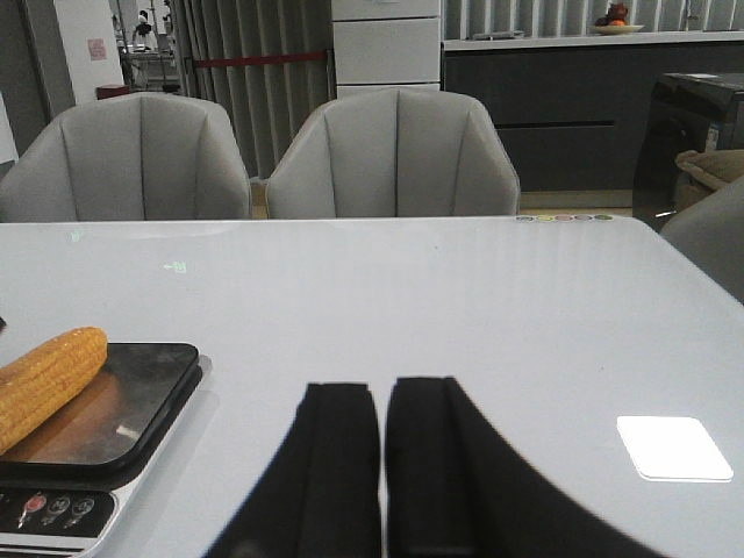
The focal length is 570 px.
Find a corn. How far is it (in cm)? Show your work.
Position in the image: (47, 381)
Opposite edges: (22, 356), (63, 406)
Apparent size = √((63 − 22)² + (406 − 356)²) = 65 px
True size ≈ 4.4 cm
Distance from the camera = focal length × true size / apparent size = 570 × 4.4 / 65 = 38.6 cm
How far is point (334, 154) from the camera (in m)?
1.152
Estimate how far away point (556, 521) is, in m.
0.069
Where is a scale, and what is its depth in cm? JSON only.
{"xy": [117, 420], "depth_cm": 37.9}
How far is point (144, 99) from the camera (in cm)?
120.4
